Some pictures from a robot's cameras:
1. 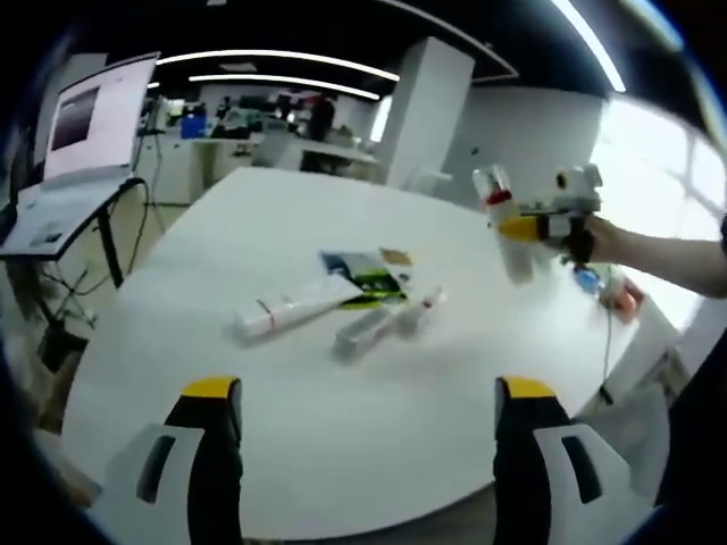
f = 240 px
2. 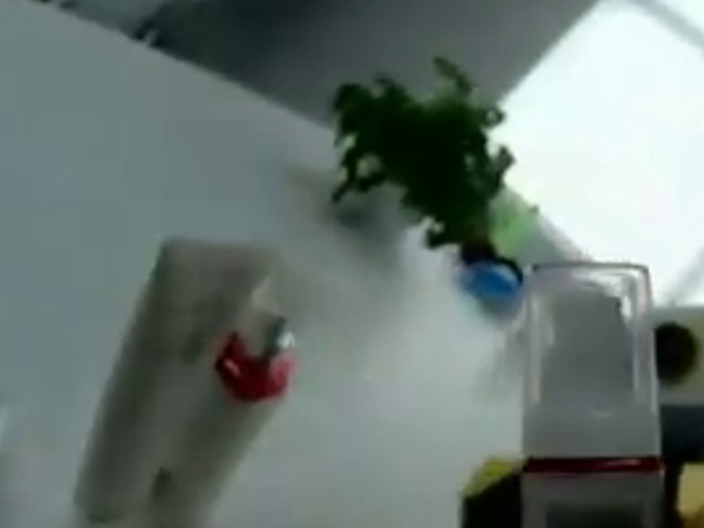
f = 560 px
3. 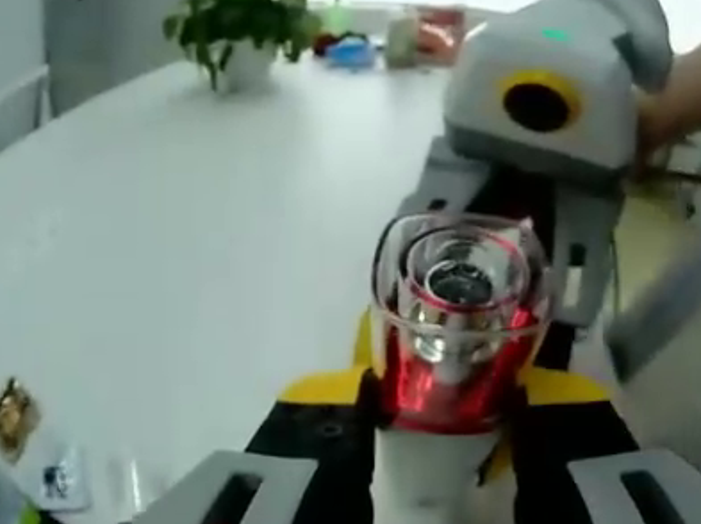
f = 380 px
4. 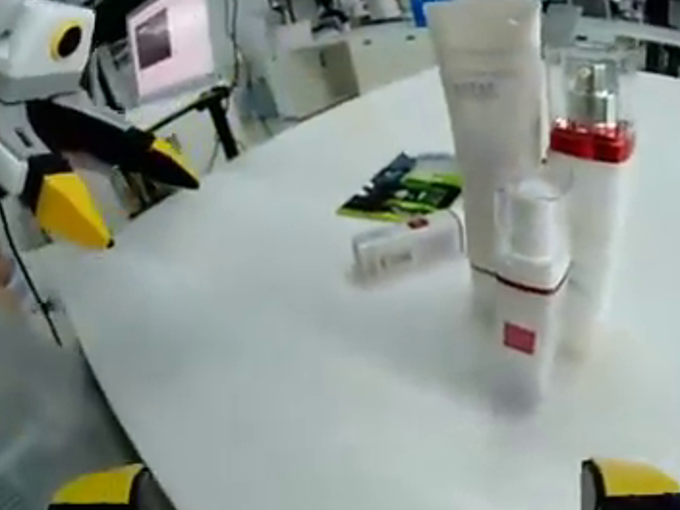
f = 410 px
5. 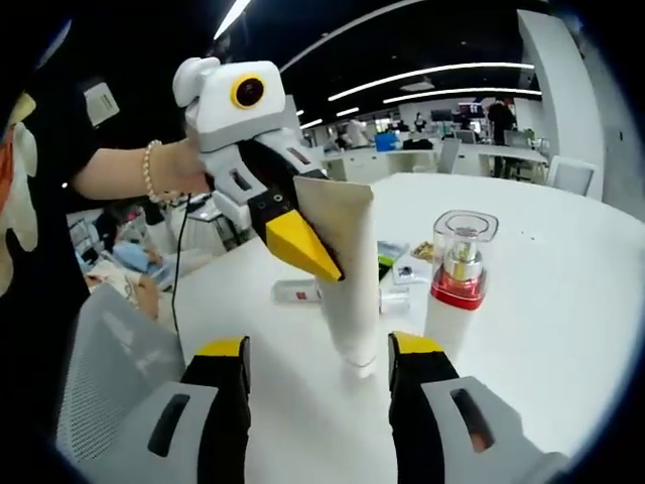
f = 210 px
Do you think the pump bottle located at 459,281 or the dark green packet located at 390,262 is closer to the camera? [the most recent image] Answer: the pump bottle
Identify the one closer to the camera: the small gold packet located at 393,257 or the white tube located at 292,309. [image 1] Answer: the white tube
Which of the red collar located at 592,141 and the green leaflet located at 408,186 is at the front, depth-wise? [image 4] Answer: the red collar
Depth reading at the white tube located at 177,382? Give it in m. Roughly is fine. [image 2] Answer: approximately 0.2 meters
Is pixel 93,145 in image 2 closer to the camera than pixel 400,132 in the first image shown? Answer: yes
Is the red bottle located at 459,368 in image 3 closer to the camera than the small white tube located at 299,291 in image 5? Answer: yes
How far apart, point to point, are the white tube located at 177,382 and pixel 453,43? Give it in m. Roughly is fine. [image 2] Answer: approximately 2.7 meters
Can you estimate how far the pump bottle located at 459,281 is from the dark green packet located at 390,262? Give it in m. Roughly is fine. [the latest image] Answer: approximately 0.3 meters
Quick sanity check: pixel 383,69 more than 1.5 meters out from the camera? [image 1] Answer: yes
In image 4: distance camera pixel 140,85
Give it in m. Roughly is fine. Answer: approximately 0.9 meters
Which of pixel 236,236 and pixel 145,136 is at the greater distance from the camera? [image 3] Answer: pixel 145,136
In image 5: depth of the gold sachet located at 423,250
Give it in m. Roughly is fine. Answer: approximately 0.4 meters
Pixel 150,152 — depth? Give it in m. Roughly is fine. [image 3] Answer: approximately 0.5 meters
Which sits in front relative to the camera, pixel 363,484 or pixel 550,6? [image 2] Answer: pixel 363,484
